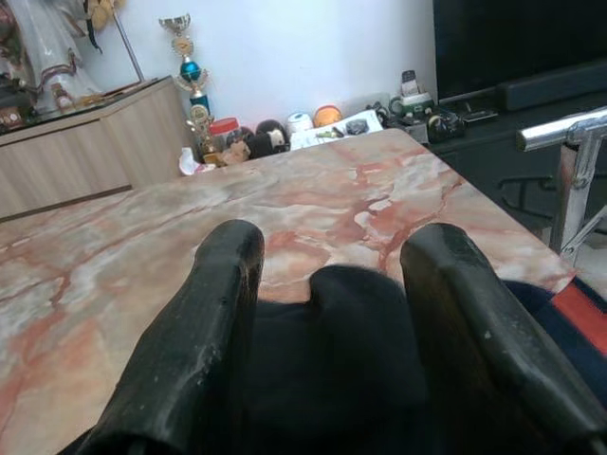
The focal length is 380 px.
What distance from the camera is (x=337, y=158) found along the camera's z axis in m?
0.628

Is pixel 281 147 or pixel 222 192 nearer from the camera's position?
pixel 222 192

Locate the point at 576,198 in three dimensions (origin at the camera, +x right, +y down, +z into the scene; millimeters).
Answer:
(253, -27, 356)

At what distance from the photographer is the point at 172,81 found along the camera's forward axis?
3.938 feet

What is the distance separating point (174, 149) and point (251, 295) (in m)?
1.076

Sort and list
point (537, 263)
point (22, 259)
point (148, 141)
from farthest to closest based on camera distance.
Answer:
1. point (148, 141)
2. point (22, 259)
3. point (537, 263)

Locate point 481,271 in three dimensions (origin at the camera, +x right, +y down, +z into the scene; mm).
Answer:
(34, 9, 74)

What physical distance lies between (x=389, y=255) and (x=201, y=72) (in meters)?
1.097

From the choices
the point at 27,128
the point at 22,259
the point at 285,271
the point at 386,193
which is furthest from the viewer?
the point at 27,128

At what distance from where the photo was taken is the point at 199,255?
0.290 feet

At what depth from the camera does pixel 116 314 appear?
369 millimetres

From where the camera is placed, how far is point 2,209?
2.761 ft

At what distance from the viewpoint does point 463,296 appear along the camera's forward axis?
2.74 inches

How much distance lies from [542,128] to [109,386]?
1.317ft

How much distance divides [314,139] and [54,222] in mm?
724

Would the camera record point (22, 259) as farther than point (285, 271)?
Yes

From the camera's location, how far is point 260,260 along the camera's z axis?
0.335ft

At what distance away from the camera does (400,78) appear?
4.363ft

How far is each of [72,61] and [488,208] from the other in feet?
3.644

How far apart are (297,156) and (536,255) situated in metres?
0.449

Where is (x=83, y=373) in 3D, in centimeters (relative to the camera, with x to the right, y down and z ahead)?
(-18.0, 11.8, 30.6)

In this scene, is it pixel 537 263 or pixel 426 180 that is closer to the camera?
pixel 537 263

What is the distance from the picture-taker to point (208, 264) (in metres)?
0.076
